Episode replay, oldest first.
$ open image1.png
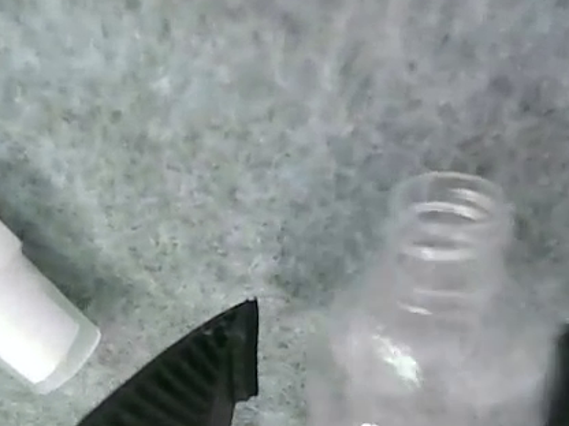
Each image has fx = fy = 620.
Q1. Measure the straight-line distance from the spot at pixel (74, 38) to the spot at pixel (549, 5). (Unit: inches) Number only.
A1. 3.0

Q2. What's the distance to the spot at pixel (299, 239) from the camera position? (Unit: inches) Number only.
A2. 4.8

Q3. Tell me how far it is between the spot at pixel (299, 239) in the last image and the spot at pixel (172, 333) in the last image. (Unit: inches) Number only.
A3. 1.5

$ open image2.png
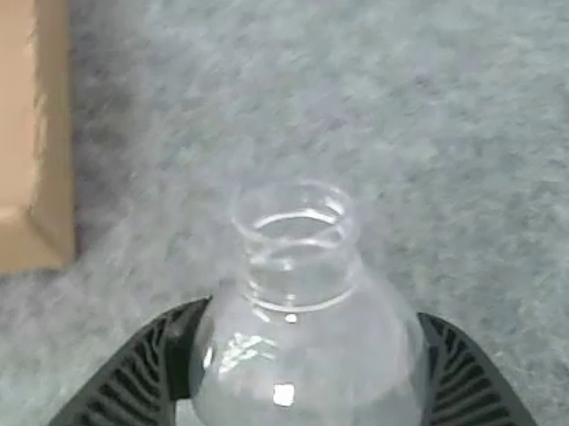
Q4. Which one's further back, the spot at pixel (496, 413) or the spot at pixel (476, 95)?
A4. spot at pixel (476, 95)

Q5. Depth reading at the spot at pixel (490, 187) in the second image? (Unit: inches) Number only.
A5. 10.3

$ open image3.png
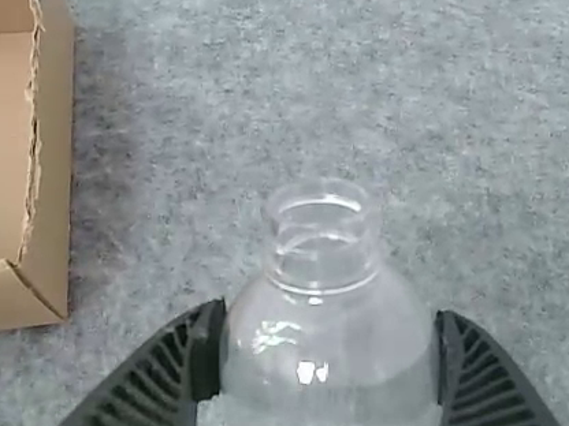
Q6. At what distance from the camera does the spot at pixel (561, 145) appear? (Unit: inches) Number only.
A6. 12.5

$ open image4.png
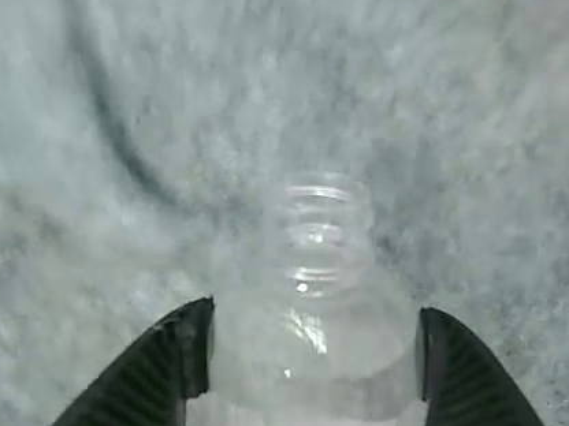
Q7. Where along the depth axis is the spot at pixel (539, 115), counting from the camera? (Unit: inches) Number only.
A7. 5.9

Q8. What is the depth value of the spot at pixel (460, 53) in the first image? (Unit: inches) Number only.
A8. 3.9

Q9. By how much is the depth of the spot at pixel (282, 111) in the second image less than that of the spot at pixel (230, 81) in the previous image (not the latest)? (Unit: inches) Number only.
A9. 2.4

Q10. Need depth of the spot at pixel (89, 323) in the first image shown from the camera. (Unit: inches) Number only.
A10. 5.2

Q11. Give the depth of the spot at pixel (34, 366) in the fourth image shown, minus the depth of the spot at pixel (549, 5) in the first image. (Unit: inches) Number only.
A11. 2.9

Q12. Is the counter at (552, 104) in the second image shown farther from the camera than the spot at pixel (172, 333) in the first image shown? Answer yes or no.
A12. Yes

